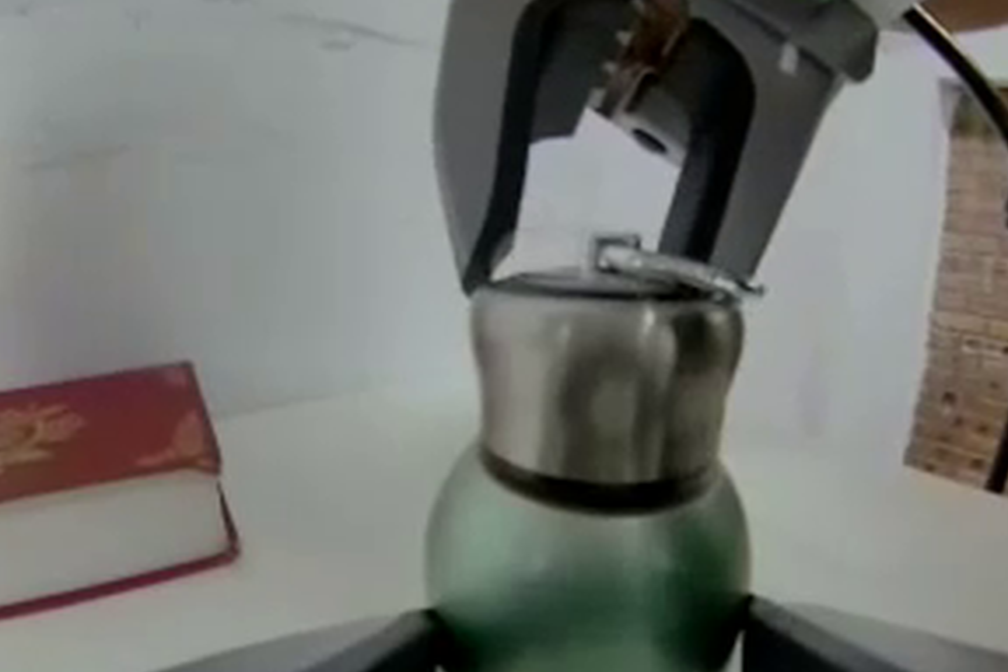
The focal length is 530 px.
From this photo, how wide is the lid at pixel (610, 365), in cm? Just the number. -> 4.2
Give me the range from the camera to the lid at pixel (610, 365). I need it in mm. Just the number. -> 74
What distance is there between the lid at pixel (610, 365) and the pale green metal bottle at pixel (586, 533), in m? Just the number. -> 0.026
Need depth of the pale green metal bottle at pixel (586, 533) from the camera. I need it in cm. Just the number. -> 7.7
